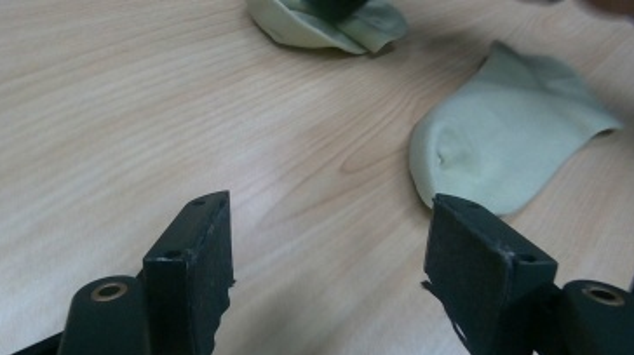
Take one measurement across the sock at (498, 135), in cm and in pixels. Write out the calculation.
True size ≈ 6.9 cm
Edges: (460, 90), (541, 186)
Size in pixels = √((541 − 460)² + (186 − 90)²) = 126 px
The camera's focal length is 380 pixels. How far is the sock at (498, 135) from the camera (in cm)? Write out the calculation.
Distance from the camera = focal length × true size ÷ size in pixels = 380 × 6.9 ÷ 126 = 20.8 cm
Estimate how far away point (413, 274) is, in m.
0.152
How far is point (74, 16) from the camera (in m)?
0.196
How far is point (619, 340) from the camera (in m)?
0.054
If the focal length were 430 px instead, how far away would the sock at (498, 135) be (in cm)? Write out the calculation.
Distance from the camera = focal length × true size ÷ size in pixels = 430 × 6.9 ÷ 126 = 23.5 cm
